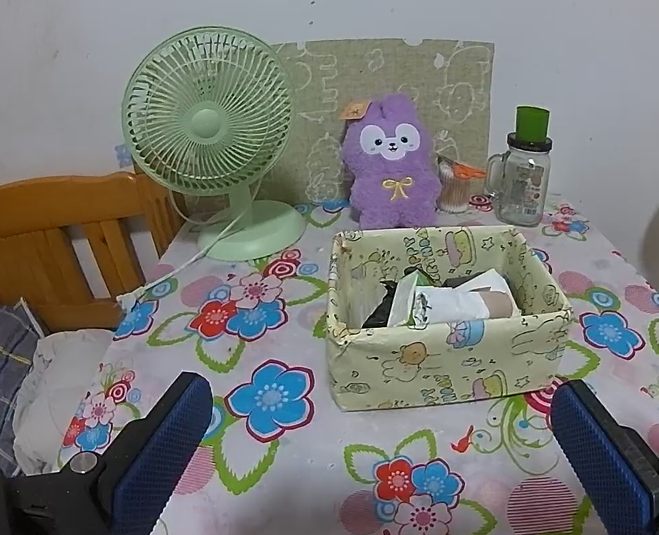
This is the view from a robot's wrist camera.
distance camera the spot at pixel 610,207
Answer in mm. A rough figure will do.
717 millimetres
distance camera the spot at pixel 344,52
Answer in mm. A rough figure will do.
594 millimetres
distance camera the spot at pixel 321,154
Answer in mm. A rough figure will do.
689 millimetres
